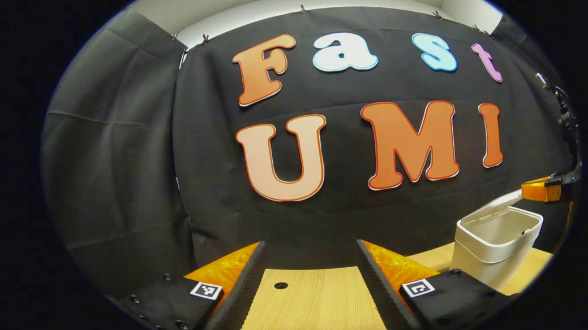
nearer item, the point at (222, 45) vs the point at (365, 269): the point at (365, 269)
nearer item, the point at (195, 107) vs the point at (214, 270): the point at (214, 270)
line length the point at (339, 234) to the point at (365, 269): 48.5 cm
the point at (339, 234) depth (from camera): 54.6 cm
